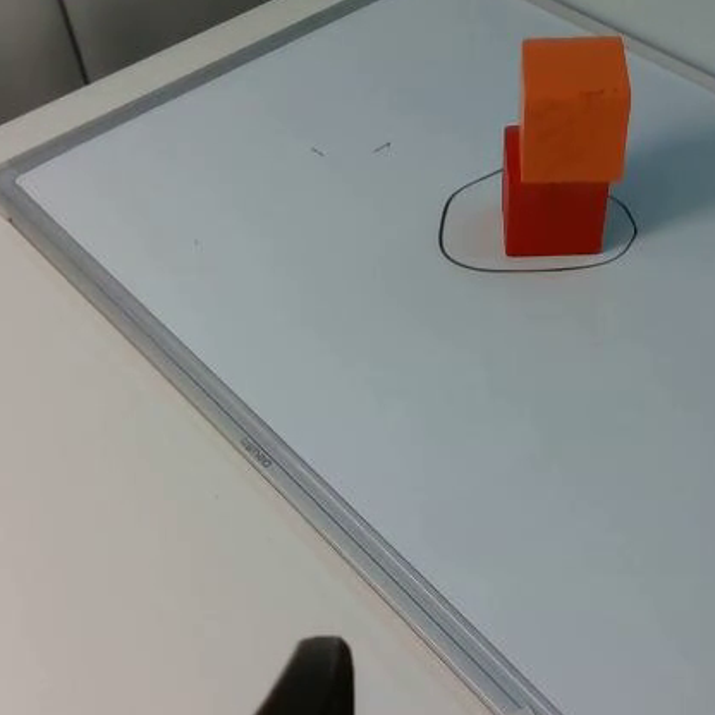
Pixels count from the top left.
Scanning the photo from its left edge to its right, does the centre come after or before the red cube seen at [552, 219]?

before

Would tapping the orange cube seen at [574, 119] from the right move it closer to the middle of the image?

yes

